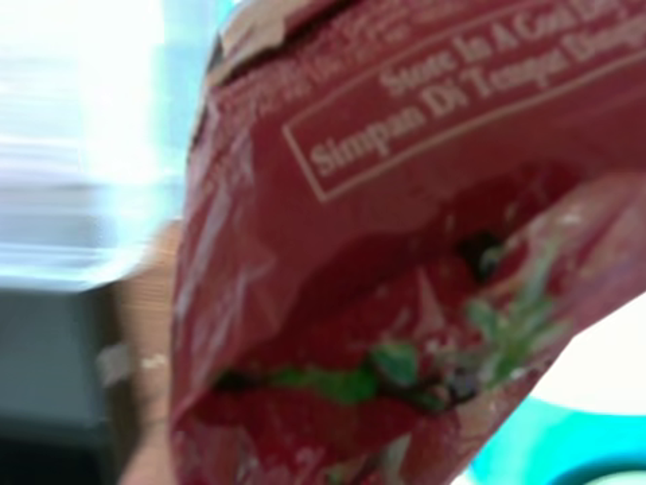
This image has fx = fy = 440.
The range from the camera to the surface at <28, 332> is 11.5 inches.
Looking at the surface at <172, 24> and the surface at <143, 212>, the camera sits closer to the surface at <172, 24>.
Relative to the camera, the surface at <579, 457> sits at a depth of 9.4 inches.
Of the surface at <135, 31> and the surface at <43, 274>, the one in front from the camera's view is the surface at <135, 31>.
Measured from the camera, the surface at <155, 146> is 9.0 inches away.
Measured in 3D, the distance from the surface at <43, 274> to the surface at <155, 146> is 4.6 inches.
